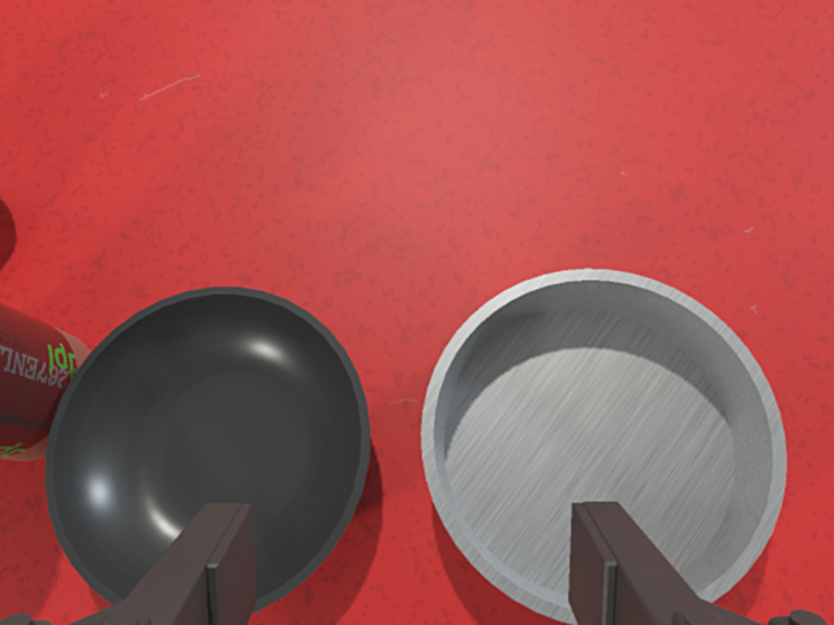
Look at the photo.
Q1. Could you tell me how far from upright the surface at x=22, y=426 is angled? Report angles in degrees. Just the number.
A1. 0

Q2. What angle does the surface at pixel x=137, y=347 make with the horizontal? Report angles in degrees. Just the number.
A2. 56

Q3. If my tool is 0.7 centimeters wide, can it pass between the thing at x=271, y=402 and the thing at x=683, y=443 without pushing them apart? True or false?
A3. True

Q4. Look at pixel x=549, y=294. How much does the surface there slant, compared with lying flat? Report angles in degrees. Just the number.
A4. 86

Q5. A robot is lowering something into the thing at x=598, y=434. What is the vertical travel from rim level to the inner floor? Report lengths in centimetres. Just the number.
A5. 2.5

